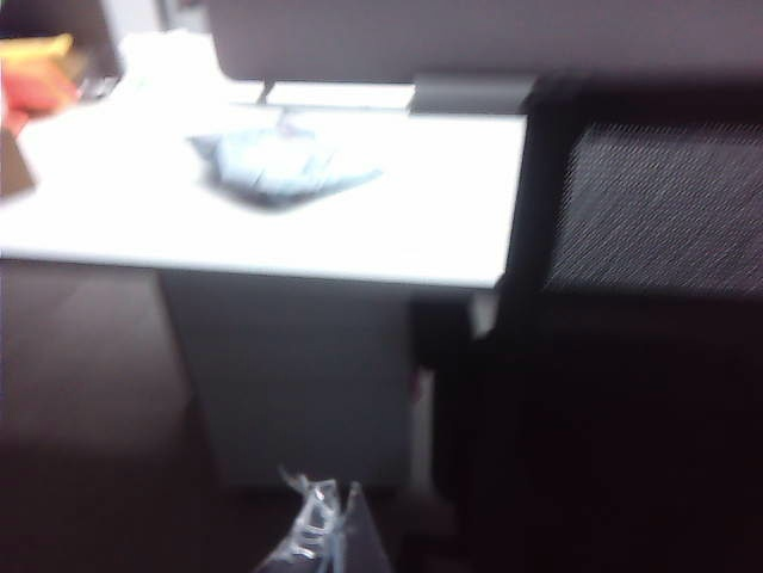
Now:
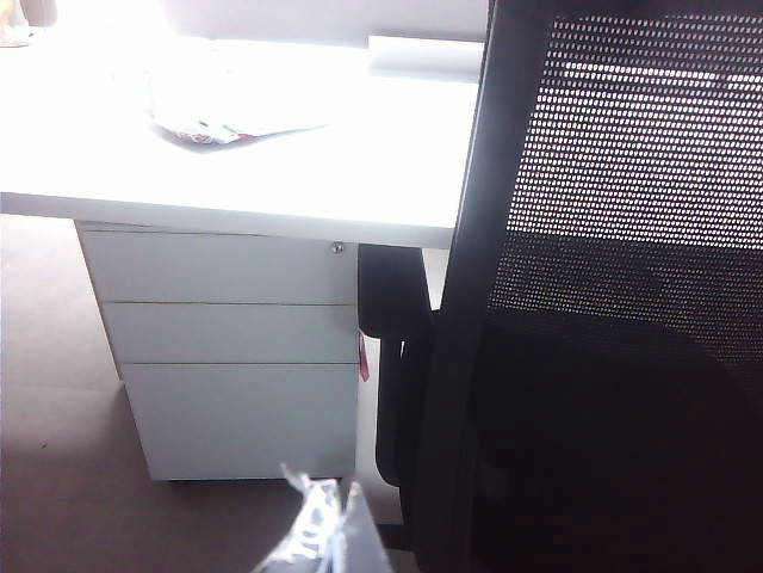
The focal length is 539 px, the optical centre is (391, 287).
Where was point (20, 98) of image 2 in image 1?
[102, 155]
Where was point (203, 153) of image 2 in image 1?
[267, 213]
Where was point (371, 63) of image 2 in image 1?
[417, 102]
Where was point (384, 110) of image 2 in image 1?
[430, 152]
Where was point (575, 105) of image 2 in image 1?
[607, 188]
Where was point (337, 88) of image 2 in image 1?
[386, 130]
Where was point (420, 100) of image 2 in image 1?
[464, 139]
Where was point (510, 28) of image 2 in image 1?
[544, 133]
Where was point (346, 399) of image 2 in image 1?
[397, 420]
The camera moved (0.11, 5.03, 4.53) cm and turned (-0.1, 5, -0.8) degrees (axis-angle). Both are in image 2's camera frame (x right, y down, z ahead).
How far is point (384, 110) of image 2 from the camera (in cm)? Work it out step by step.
Match in image 1: (430, 152)
Lens distortion: small
Corrected for the turn = (430, 152) rotated by (0.1, -5, 0.8) degrees = (385, 152)
Parallax in y = 152 - 110 = 42 px
Pixels from centre = 152 - 287 = -135 px
Depth = (focal length * move down - pixels from centre * move ahead) / parallax = (539 * 5.03 - (-135) * 4.53) / 42 = (2711.17 - (-611.55)) / 42 = 3322.72 / 42 = 79.1 cm
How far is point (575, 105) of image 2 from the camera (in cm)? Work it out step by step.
Match in image 1: (607, 188)
Lens distortion: small
Corrected for the turn = (607, 188) rotated by (0.1, -5, 0.8) degrees = (555, 193)
Parallax in y = 193 - 105 = 88 px
Pixels from centre = 193 - 287 = -94 px
Depth = (focal length * move down - pixels from centre * move ahead) / parallax = (539 * 5.03 - (-94) * 4.53) / 88 = (2711.17 - (-425.82)) / 88 = 3136.99 / 88 = 35.6 cm
